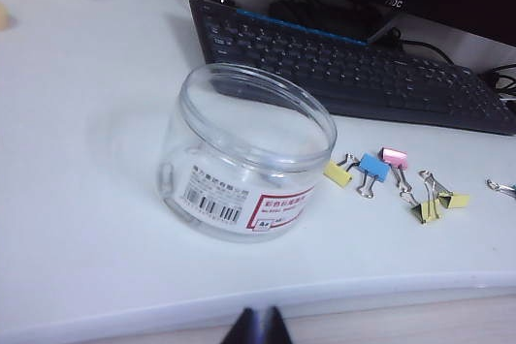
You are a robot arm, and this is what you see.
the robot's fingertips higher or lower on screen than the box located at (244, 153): Lower.
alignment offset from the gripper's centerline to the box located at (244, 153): Left: 0.024 m and down: 0.034 m.
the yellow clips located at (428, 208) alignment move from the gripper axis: Right: 0.107 m and down: 0.142 m.
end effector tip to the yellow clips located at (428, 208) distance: 0.289 m.
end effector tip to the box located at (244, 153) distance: 0.136 m.
